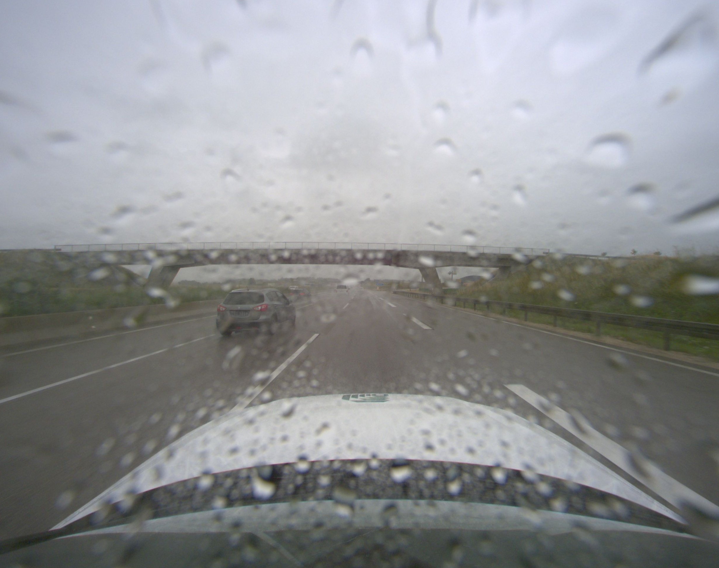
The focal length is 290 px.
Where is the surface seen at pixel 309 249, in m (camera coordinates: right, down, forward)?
(-7.51, -5.11, 42.66)

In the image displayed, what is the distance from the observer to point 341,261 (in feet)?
144

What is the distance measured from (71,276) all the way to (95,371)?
49.4 m

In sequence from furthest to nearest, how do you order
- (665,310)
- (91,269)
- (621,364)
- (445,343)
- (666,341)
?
1. (91,269)
2. (665,310)
3. (666,341)
4. (445,343)
5. (621,364)

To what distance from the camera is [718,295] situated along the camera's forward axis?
9416 mm

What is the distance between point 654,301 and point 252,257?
143 feet

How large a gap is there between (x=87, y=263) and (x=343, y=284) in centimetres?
3987

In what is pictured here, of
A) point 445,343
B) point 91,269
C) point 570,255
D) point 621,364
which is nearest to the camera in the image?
point 621,364

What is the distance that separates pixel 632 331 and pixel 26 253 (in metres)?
64.3

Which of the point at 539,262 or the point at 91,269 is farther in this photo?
the point at 91,269

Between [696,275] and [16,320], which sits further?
[696,275]

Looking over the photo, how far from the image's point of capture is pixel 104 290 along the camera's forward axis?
12.1 metres

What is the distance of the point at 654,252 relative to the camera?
1461cm

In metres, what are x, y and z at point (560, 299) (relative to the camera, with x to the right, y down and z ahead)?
(11.70, 0.90, 16.55)

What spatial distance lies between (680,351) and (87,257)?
62.3 m

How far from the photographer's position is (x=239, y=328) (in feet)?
23.4

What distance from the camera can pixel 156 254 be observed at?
141ft

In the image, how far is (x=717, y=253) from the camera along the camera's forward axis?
12.2m

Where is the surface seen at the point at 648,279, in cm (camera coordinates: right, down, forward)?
(1270, -18, 1244)

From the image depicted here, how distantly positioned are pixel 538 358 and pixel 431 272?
38782mm

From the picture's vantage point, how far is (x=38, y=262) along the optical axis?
3907cm

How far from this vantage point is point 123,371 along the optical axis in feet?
17.7

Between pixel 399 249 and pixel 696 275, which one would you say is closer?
pixel 696 275
